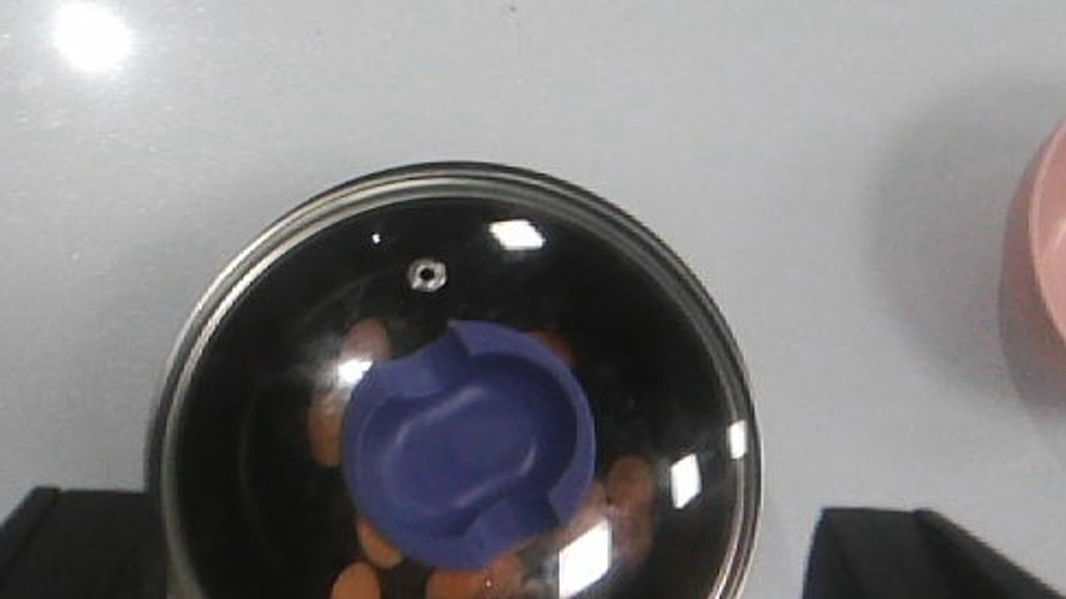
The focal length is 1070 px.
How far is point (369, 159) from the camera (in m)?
0.411
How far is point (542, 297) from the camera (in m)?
0.313
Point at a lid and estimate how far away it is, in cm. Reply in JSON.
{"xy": [455, 455], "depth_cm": 26.1}
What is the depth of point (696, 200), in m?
0.416
